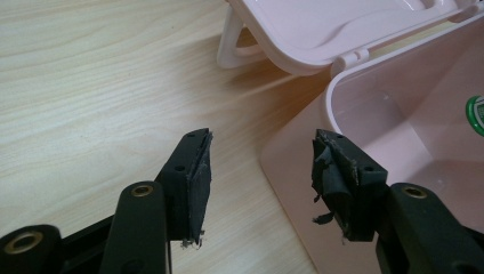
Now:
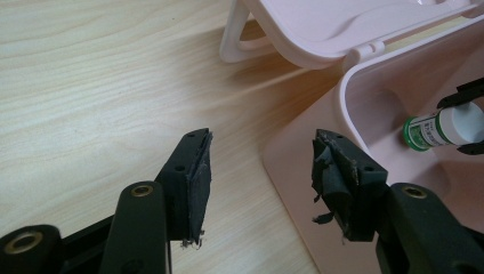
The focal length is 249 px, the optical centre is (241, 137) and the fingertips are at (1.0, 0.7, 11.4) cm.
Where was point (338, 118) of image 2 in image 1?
[325, 122]
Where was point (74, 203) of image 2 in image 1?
[81, 205]
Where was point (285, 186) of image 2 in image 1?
[282, 187]
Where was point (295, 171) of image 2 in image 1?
[290, 172]
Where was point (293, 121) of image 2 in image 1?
[288, 124]
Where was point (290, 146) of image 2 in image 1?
[285, 148]
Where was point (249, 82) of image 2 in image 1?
[246, 87]
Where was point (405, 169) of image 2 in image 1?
[402, 169]
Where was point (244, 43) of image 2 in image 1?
[240, 50]
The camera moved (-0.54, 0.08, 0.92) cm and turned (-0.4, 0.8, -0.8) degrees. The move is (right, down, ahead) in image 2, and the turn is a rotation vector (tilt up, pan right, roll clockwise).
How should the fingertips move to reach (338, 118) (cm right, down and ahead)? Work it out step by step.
Match in image 1: (325, 122)
Lens distortion: small
With the camera's turn undone = (325, 122) rotated by (0.4, -0.8, 0.8) degrees = (321, 121)
Disparity in x = 321 - 338 = -17 px
Pixels from centre = 321 - 241 = 80 px
Depth = (focal length * move right - pixels from centre * move ahead) / disparity = (249 * (-0.54) - 80 * 0.92) / (-17) = (-134.46 - 73.6) / (-17) = -208.06 / (-17) = 12.2 cm
Right of the camera = (x - centre x) * depth / focal length = (338 - 241) * 12.2 / 249 = 4.8 cm
Down from the camera = (y - centre y) * depth / focal length = (118 - 137) * 12.2 / 249 = -0.9 cm
From the fingertips = (right, down, depth) - fingertips = (4.8, -0.9, 12.2) - (1.0, 0.7, 11.4) = (3.8, -1.6, 0.8) cm
Would closing now pinch that exact spot? maybe
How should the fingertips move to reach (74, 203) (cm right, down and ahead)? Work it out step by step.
Match in image 1: (81, 205)
Lens distortion: small
With the camera's turn undone = (81, 205) rotated by (0.4, -0.8, 0.8) degrees = (75, 201)
Disparity in y = 201 - 203 = -2 px, too small to triangulate
Depth ~ 18.6 cm
Right of the camera ~ -12.7 cm
Down from the camera ~ 5.0 cm
From the fingertips = (right, down, depth) - fingertips = (-12.7, 5.0, 18.6) - (1.0, 0.7, 11.4) = (-13.7, 4.3, 7.2) cm
Would closing now pinch that exact spot? no
